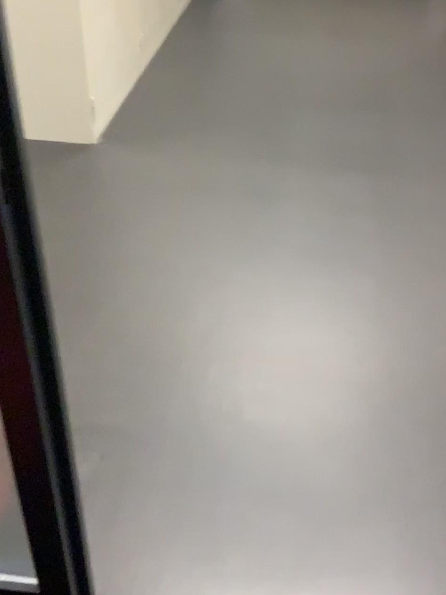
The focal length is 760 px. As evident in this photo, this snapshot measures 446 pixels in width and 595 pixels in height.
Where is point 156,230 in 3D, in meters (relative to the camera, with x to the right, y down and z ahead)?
(-0.25, -0.25, 2.82)

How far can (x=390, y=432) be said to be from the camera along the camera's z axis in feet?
6.45

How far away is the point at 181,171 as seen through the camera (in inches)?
127

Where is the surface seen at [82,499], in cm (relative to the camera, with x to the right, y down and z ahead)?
(-33, 47, 177)

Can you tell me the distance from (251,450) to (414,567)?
0.49 metres

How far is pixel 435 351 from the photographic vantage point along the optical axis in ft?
7.39

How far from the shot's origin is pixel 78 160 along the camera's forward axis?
334 cm

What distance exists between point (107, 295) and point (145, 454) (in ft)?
2.42

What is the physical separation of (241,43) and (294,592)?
3855 mm

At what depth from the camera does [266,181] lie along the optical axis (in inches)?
124

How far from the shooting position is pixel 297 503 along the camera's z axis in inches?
69.8

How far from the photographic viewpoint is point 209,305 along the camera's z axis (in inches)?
95.9

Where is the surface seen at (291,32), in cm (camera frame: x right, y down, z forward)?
(44, -172, 495)

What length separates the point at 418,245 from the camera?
2764mm

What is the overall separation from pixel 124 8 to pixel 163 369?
2.59 metres

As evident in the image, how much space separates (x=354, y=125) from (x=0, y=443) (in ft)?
8.99

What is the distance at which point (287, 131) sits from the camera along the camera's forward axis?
11.8 ft
